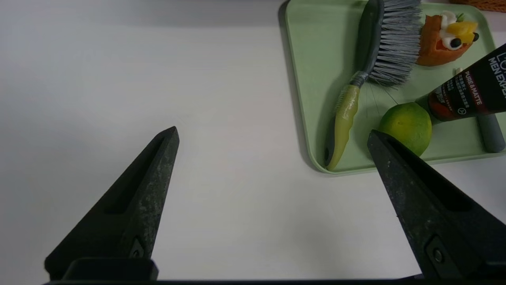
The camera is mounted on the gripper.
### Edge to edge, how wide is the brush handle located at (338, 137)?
approx. 1.0 in

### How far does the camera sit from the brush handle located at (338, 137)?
approx. 12.6 in

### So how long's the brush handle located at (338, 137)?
approx. 4.6 in

